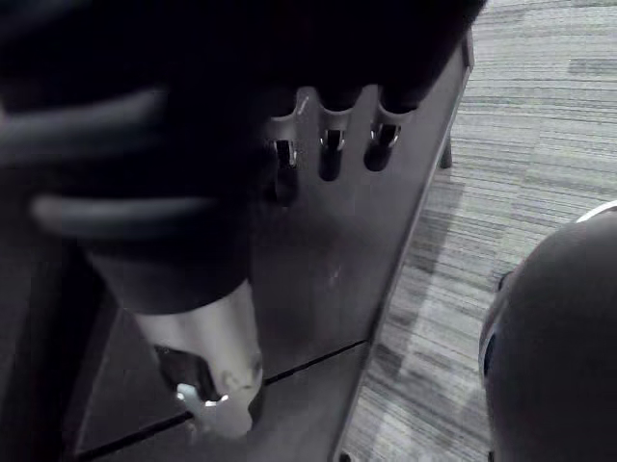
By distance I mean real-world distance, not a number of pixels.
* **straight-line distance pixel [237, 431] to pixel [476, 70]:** 82 cm
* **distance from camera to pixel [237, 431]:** 8 cm
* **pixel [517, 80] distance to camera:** 60 cm
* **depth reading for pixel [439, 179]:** 66 cm
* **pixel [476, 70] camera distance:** 64 cm
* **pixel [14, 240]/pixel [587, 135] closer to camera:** pixel [14, 240]
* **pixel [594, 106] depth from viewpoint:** 52 cm
